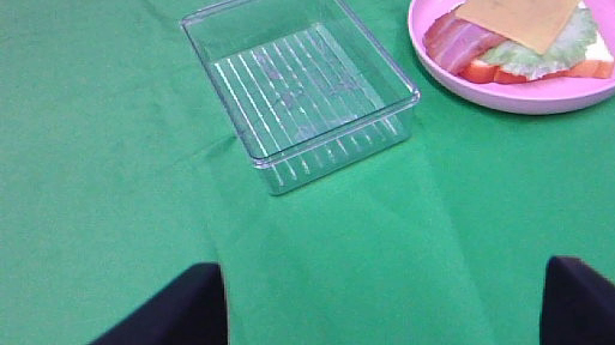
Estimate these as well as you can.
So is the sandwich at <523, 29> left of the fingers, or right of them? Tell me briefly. My answer: right.
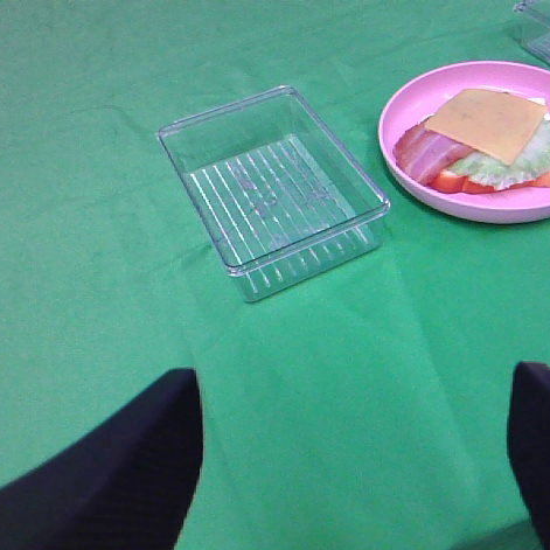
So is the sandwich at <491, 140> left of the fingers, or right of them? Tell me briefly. My answer: right.
